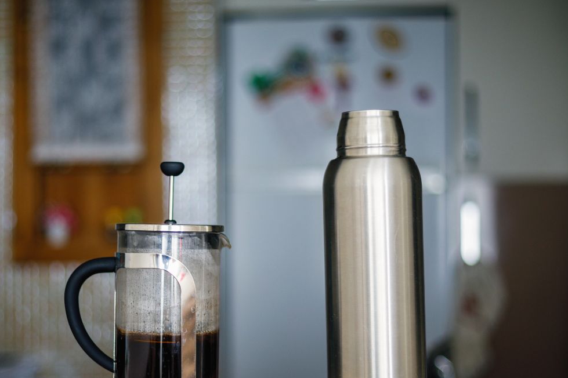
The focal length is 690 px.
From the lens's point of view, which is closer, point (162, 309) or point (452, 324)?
point (162, 309)

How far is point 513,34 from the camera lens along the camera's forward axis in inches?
99.9

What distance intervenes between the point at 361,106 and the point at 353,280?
6.50ft

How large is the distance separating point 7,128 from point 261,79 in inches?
37.3

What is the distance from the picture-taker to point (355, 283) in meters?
0.59

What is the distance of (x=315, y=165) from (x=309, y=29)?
504mm

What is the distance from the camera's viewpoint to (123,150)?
8.19 feet

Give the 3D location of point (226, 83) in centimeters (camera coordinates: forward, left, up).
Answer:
(253, 21, 39)

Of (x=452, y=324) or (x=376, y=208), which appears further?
(x=452, y=324)

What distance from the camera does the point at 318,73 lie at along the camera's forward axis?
252 cm

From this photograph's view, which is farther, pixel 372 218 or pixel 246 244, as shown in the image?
pixel 246 244

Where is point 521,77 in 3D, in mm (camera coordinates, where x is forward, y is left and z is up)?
(2528, -870, 407)

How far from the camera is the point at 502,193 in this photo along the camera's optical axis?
8.18 feet

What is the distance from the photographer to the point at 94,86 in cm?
251

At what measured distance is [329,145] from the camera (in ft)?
8.24

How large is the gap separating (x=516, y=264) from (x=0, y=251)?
6.13 feet

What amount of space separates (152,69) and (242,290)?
87 cm

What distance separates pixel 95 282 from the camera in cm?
247

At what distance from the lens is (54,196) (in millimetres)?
2536

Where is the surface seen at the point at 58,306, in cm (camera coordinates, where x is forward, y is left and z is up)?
(249, 82, -43)

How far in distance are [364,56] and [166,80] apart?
2.40 feet
